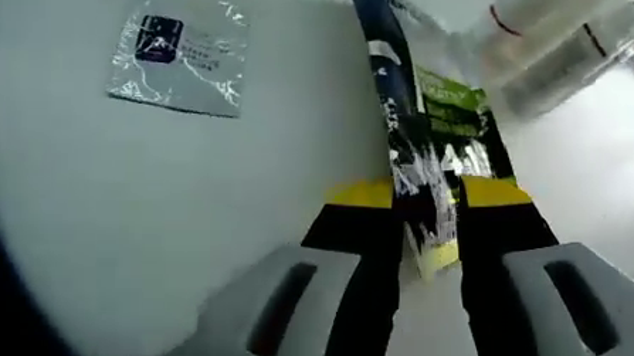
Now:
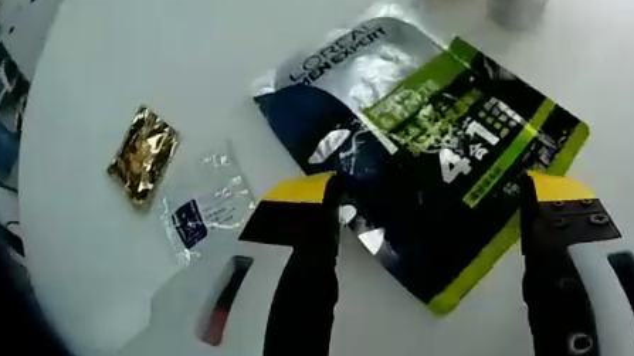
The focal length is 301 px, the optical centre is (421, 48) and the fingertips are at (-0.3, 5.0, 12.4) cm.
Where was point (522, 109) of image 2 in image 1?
[496, 169]
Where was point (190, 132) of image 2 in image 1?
out of view
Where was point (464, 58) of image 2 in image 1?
[480, 105]
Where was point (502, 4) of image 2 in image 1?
[526, 90]
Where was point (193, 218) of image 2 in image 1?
[168, 38]
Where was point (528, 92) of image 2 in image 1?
[505, 161]
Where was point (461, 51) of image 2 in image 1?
[481, 98]
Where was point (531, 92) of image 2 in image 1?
[506, 163]
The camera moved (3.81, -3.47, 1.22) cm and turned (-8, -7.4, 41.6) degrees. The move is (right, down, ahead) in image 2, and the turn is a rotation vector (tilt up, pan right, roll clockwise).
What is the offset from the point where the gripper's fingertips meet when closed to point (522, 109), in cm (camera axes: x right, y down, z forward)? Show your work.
Match in image 1: (496, 169)
Lens distortion: small
With the camera's turn undone = (496, 169) rotated by (8, 7.4, -41.6) degrees = (582, 37)
Parallax in y = 37 - 109 = -72 px
Pixels from centre = 37 - 48 = -11 px
Depth = (focal length * move down - pixels from centre * move ahead) / parallax = (301 * (-3.47) - (-11) * 1.22) / (-72) = (-1044.47 - (-13.42)) / (-72) = -1031.05 / (-72) = 14.3 cm
Right of the camera ~ 5.1 cm
Down from the camera ~ 3.1 cm
From the fingertips = (right, down, depth) - fingertips = (5.1, 3.1, 14.3) - (-0.3, 5.0, 12.4) = (5.4, -1.9, 1.9) cm
Between the fingers? no
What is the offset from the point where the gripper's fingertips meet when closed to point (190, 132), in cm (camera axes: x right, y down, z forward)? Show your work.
Match in image 1: out of view, so can't triangulate
Depth by eye ~ 13.7 cm
Right of the camera ~ -14.0 cm
Down from the camera ~ 5.1 cm
From the fingertips = (right, down, depth) - fingertips = (-14.0, 5.1, 13.7) - (-0.3, 5.0, 12.4) = (-13.7, 0.1, 1.3) cm
Between the fingers? no
